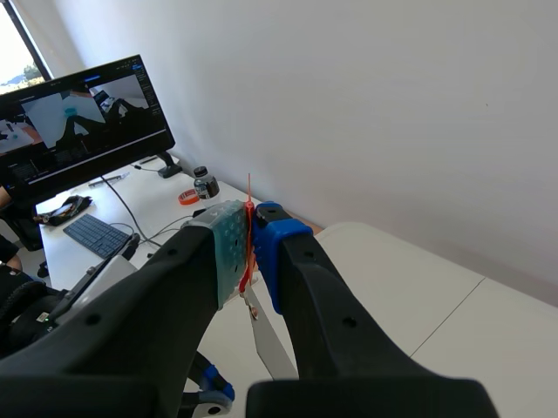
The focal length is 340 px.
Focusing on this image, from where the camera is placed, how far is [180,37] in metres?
1.158

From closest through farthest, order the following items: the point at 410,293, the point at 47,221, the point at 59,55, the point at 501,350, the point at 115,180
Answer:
the point at 501,350, the point at 410,293, the point at 47,221, the point at 115,180, the point at 59,55

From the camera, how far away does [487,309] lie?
1.455 feet

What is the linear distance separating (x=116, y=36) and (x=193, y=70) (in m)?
0.759

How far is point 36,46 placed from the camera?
261.6 cm

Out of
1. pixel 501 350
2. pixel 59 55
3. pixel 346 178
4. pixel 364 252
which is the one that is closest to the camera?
pixel 501 350

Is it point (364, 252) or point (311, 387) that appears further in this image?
point (364, 252)

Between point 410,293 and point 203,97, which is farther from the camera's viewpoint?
point 203,97

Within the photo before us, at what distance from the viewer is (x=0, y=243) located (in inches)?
48.73

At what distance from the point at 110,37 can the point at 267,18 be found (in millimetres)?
1359

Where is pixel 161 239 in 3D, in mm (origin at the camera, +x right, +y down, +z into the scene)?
(-410, 108, 1141)

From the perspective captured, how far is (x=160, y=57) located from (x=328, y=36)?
3.101ft

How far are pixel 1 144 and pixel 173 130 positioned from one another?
2.304 feet

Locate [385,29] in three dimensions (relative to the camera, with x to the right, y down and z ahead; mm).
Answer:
(173, -302, 574)

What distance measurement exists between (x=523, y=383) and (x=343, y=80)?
0.577 metres

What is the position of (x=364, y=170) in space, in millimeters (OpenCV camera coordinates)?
(181, -83, 775)

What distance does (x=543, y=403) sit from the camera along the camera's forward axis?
344mm

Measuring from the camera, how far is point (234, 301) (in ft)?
1.789

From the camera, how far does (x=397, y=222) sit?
0.772 metres

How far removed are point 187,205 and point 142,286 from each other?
127.9cm

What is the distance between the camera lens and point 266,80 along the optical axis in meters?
0.902

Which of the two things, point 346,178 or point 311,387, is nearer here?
point 311,387

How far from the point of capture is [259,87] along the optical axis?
940mm
